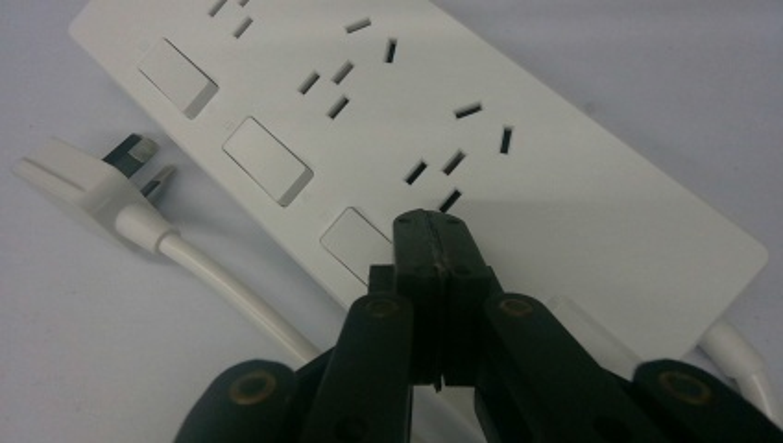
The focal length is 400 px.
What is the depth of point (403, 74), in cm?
11.8
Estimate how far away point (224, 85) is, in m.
0.127
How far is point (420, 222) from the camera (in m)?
0.091
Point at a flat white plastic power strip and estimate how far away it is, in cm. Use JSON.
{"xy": [554, 174], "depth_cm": 10.8}
